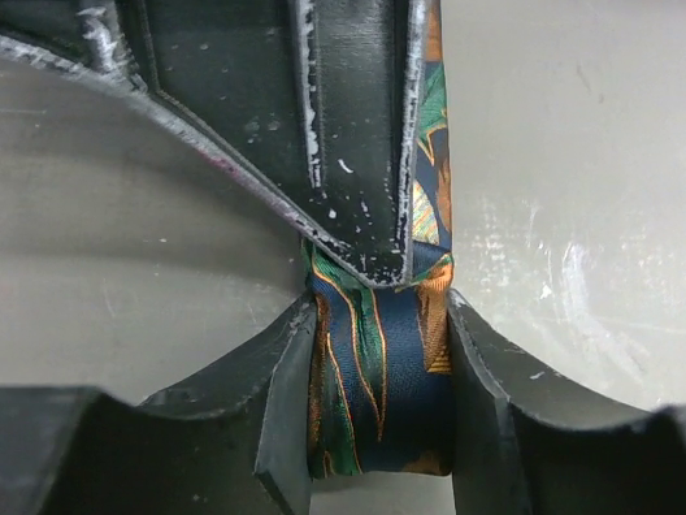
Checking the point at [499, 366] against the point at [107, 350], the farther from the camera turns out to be the point at [107, 350].
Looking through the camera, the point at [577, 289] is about 6.4 inches away.
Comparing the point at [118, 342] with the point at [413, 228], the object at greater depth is the point at [118, 342].
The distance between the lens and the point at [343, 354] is 4.6 inches.
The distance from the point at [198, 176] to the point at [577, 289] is 5.0 inches.
